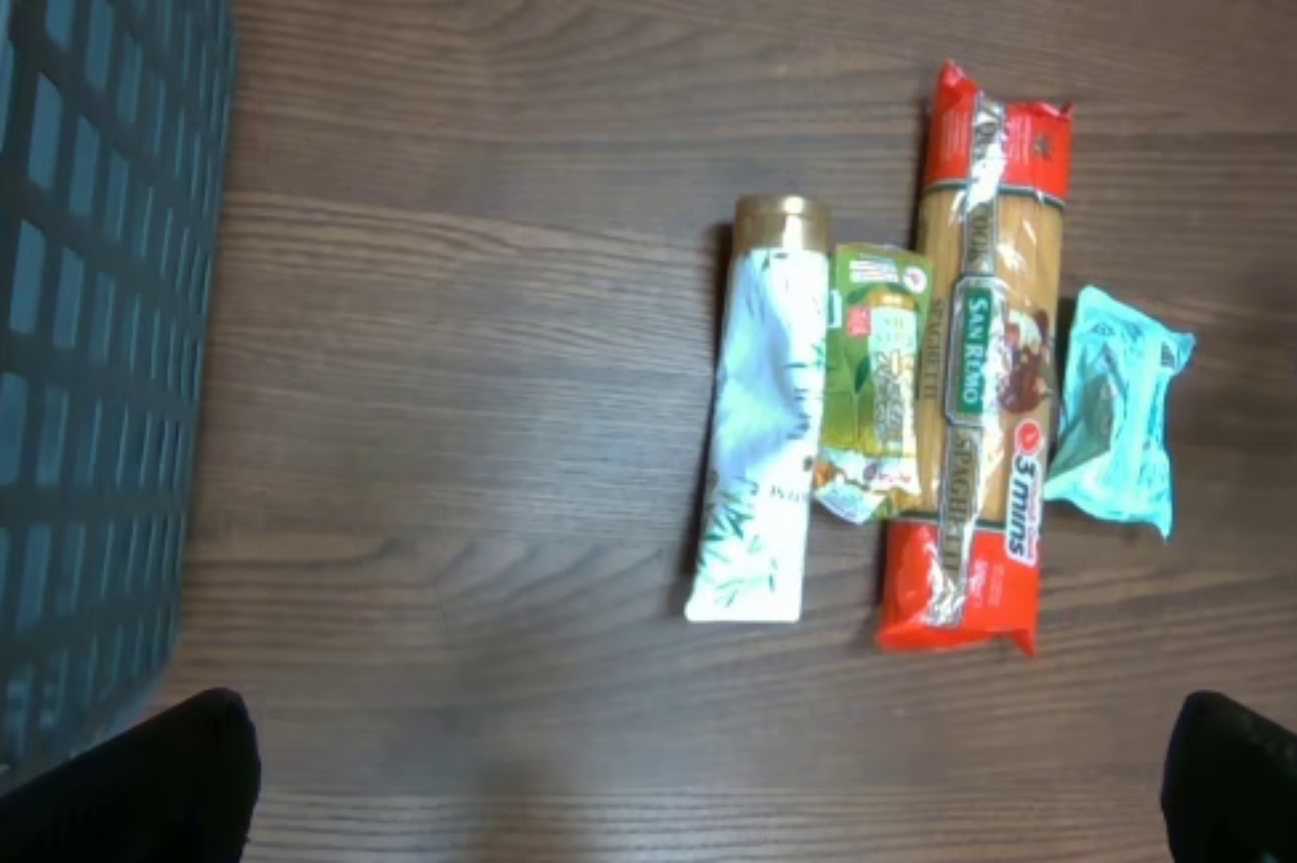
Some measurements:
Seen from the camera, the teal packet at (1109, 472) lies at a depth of 466 mm.
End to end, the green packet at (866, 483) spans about 138 mm.
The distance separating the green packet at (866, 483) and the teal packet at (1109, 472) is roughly 144 mm.
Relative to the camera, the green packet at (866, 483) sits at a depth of 428 mm.
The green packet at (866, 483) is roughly 43 mm across.
